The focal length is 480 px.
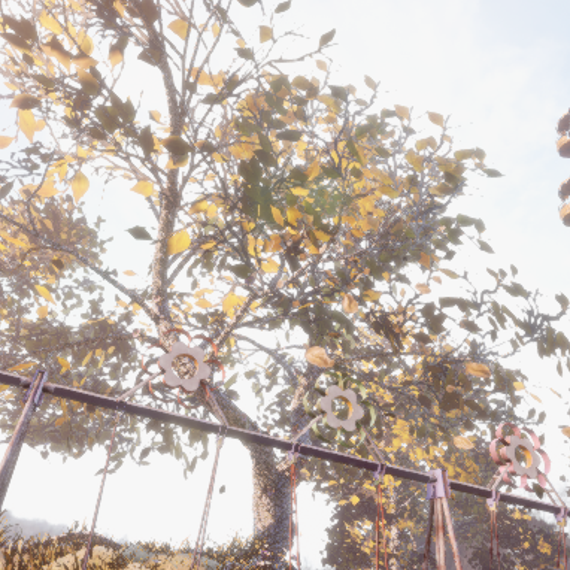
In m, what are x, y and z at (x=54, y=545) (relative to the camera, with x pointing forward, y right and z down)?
(15.29, -8.01, 9.04)

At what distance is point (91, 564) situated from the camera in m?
14.3

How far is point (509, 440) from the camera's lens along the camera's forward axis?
328 inches

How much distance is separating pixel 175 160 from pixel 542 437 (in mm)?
24444

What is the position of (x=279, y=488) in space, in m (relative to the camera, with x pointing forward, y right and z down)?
(21.96, -0.29, 9.72)

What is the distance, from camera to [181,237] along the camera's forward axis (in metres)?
16.2

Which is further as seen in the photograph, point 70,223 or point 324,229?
point 70,223

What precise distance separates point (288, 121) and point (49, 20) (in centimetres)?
1134

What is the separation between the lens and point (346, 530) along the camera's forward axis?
44.6 m

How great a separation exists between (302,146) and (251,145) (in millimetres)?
7921

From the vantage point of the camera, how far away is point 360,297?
21.9 m

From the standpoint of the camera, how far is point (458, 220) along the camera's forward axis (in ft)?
55.5

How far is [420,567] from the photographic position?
143 feet

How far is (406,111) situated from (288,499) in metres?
17.1

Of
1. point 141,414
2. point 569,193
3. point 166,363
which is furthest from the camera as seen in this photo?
point 569,193

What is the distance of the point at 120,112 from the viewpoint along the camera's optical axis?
15.7 m

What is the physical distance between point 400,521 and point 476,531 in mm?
11900

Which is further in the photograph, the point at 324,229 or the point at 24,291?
the point at 24,291

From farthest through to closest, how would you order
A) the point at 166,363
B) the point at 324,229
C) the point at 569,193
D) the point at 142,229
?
1. the point at 569,193
2. the point at 324,229
3. the point at 142,229
4. the point at 166,363

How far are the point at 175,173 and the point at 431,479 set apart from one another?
16.7 m

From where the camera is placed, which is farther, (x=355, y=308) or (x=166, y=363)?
(x=355, y=308)

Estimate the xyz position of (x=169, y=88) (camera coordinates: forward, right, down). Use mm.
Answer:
(18478, -4443, -7339)

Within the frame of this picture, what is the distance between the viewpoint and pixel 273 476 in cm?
2151
